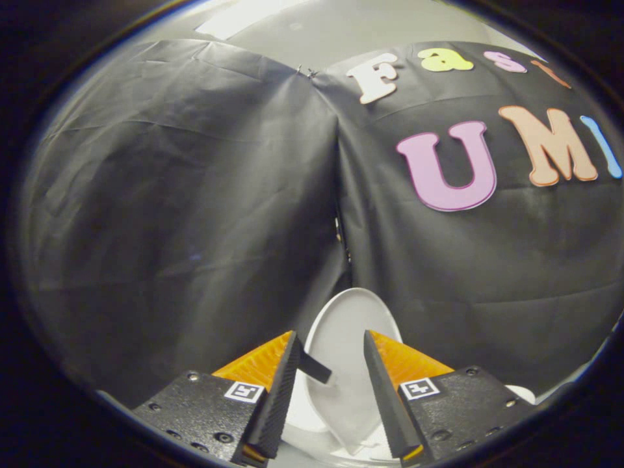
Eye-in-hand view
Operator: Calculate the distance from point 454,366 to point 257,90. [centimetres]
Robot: Approx. 128.1 cm.
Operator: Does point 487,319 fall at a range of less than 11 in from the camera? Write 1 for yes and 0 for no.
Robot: 0
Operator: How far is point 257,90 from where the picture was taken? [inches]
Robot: Approx. 22.6 in.
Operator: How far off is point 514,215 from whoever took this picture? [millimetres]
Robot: Approx. 349 mm.
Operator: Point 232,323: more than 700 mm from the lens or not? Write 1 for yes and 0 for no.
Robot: 0
